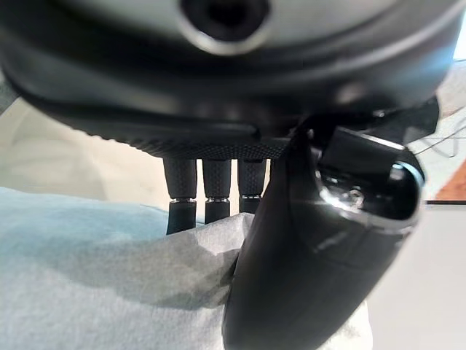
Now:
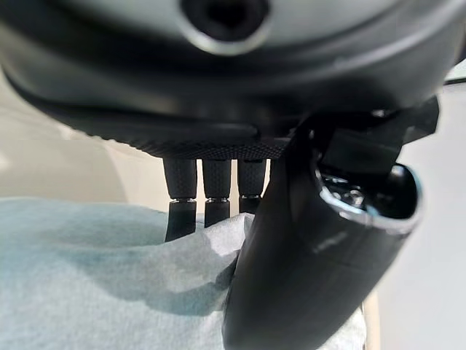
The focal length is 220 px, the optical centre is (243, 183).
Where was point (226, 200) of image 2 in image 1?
on the gripper
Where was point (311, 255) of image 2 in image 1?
on the gripper
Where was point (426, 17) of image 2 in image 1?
on the gripper
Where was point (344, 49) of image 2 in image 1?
on the gripper
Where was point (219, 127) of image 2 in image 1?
on the gripper
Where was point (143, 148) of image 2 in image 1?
on the gripper
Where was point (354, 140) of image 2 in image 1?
on the gripper
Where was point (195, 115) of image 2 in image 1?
on the gripper
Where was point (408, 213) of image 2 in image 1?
on the gripper
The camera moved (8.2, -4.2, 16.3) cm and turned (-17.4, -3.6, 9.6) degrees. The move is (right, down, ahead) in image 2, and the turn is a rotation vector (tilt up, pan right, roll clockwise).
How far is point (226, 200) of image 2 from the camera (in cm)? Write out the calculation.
Match in image 1: it moves with the camera, so can't triangulate
Depth by eye ~ 14.0 cm
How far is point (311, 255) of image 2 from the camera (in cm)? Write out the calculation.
Match in image 1: it moves with the camera, so can't triangulate
Depth by eye ~ 7.2 cm
